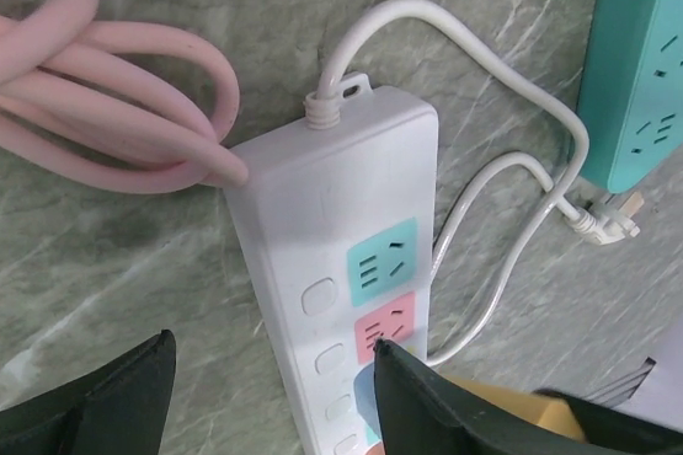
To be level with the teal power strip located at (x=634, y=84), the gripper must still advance 134 millimetres.
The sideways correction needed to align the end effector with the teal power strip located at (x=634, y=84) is 162 millimetres to the right.
